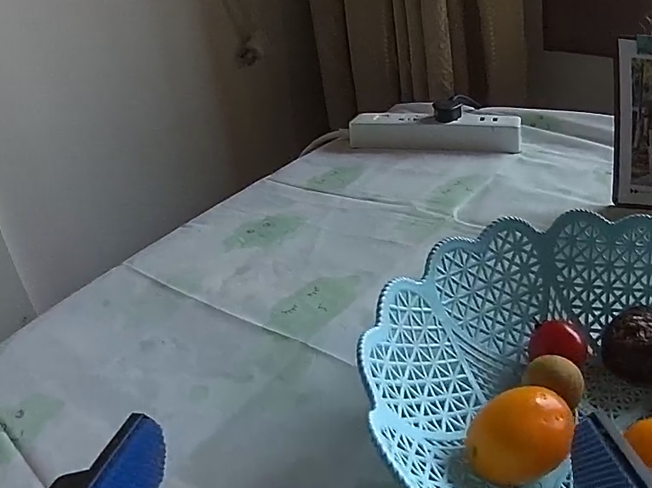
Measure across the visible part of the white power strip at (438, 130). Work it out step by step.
True span ≈ 18.6 cm
Endpoints: (349, 127), (520, 133)
Span in pixels = √((520 − 349)² + (133 − 127)²) = 171 px
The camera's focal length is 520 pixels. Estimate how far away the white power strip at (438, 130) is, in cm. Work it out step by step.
Distance = focal length × true span / span in pixels = 520 × 18.6 / 171 = 56.6 cm
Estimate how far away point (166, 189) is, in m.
0.742
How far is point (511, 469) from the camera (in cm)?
17.7
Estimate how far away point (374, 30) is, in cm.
81.4
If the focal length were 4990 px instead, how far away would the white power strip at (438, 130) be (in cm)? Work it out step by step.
Distance = focal length × true span / span in pixels = 4990 × 18.6 / 171 = 542.8 cm
